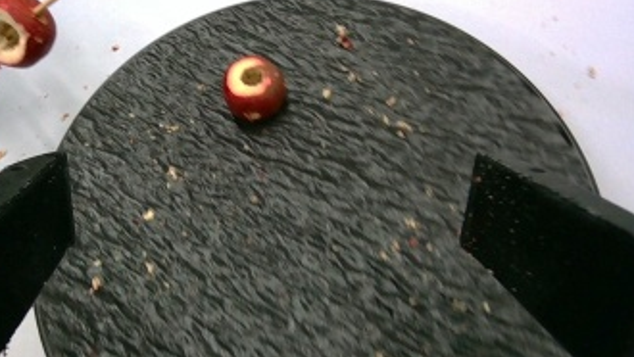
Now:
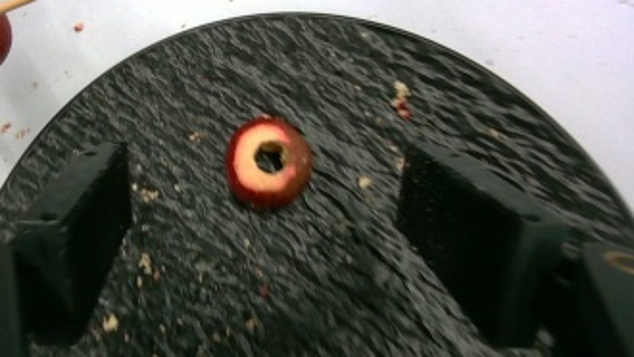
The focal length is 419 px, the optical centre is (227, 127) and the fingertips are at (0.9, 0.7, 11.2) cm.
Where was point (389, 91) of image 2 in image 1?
[333, 33]
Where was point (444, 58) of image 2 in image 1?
[368, 4]
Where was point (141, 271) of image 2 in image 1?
[168, 178]
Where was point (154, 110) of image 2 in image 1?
[167, 77]
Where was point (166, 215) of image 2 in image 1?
[183, 142]
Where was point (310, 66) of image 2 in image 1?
[276, 29]
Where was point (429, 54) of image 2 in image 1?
[356, 4]
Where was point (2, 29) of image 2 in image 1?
[50, 22]
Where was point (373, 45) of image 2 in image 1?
[317, 7]
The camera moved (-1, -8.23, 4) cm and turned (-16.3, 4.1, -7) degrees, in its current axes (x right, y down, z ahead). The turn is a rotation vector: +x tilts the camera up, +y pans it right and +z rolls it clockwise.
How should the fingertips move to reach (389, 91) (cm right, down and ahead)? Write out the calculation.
Same point in image 1: (333, 33)
Lens distortion: small
Corrected for the turn = (333, 33) rotated by (16.3, -4.1, 7) degrees = (330, -88)
Disparity in y = -88 - 91 = -179 px
Pixels from centre = -88 - 127 = -215 px
Depth = (focal length × move down - pixels from centre × move ahead) / disparity = (419 × (-8.23) - (-215) × 4) / (-179) = (-3448.37 - (-860)) / (-179) = -2588.37 / (-179) = 14.5 cm
Right of the camera = (x - centre x) × depth / focal length = (389 - 227) × 14.5 / 419 = 5.6 cm
Down from the camera = (y - centre y) × depth / focal length = (91 - 127) × 14.5 / 419 = -1.2 cm
Offset = (right, down, depth) - fingertips = (5.6, -1.2, 14.5) - (0.9, 0.7, 11.2) = (4.7, -1.9, 3.3) cm
Would the fingertips close on that exact spot? no
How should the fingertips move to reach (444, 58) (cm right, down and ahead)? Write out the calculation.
Same point in image 1: (368, 4)
Lens distortion: small
Corrected for the turn = (368, 4) rotated by (16.3, -4.1, 7) degrees = (374, -117)
Disparity in y = -117 - 58 = -175 px
Pixels from centre = -117 - 127 = -244 px
Depth = (focal length × move down - pixels from centre × move ahead) / disparity = (419 × (-8.23) - (-244) × 4) / (-175) = (-3448.37 - (-976)) / (-175) = -2472.37 / (-175) = 14.1 cm
Right of the camera = (x - centre x) × depth / focal length = (444 - 227) × 14.1 / 419 = 7.3 cm
Down from the camera = (y - centre y) × depth / focal length = (58 - 127) × 14.1 / 419 = -2.3 cm
Offset = (right, down, depth) - fingertips = (7.3, -2.3, 14.1) - (0.9, 0.7, 11.2) = (6.4, -3.0, 2.9) cm
Would the fingertips close on that exact spot? no
